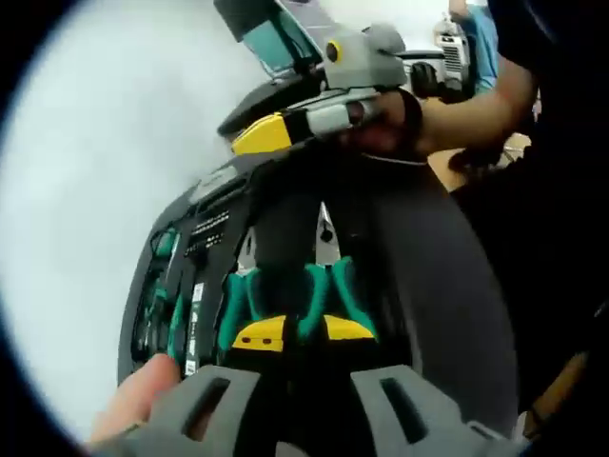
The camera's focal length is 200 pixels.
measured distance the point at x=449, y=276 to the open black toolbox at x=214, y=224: 0.261 m
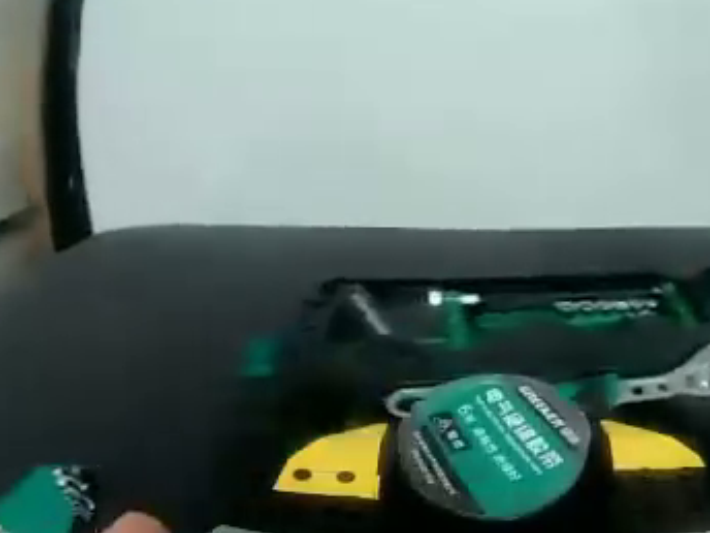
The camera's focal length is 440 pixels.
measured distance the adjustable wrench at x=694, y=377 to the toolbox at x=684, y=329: 0.055 m
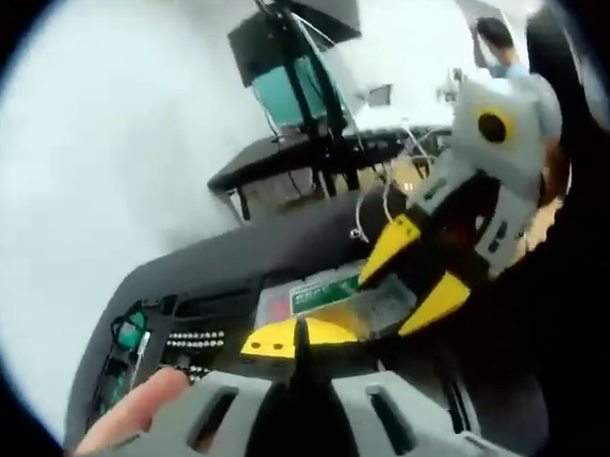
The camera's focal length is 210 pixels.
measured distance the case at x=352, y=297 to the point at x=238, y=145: 1.658 m
